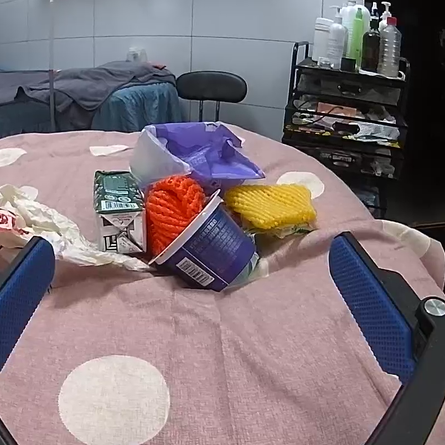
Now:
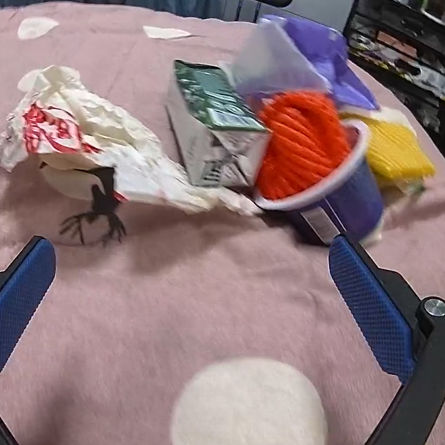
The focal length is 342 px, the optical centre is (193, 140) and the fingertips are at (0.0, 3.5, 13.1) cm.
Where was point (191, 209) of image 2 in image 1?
[85, 265]
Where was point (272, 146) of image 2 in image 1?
[148, 220]
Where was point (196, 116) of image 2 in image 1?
[94, 207]
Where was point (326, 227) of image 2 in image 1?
[199, 273]
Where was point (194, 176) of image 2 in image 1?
[101, 248]
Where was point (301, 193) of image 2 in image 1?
[165, 249]
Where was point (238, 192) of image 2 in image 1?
[131, 256]
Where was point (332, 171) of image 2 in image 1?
[184, 229]
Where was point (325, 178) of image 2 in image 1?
[179, 235]
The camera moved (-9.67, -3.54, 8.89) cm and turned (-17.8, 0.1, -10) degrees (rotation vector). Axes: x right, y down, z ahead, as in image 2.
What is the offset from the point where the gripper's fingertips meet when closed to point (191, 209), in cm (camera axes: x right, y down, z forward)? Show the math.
Match in image 1: (85, 265)
Lens distortion: too large to triangulate
Depth by eye ~ 18.3 cm
Right of the camera = (x - centre x) * depth / focal length = (191 - 193) * 18.3 / 342 = -0.1 cm
Down from the camera = (y - centre y) * depth / focal length = (209 - 140) * 18.3 / 342 = 3.7 cm
From the fingertips = (right, down, depth) - fingertips = (-0.1, 3.7, 18.3) - (0.0, 3.5, 13.1) = (-0.1, 0.2, 5.2) cm
Would the fingertips close on that exact spot? no
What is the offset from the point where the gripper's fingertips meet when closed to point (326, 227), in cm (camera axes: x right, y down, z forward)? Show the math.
Match in image 1: (199, 273)
Lens distortion: too large to triangulate
Depth by eye ~ 20.1 cm
Right of the camera ~ 8.5 cm
Down from the camera ~ 5.5 cm
From the fingertips = (right, down, depth) - fingertips = (8.5, 5.5, 20.1) - (0.0, 3.5, 13.1) = (8.5, 2.0, 7.0) cm
Would the fingertips close on that exact spot? no
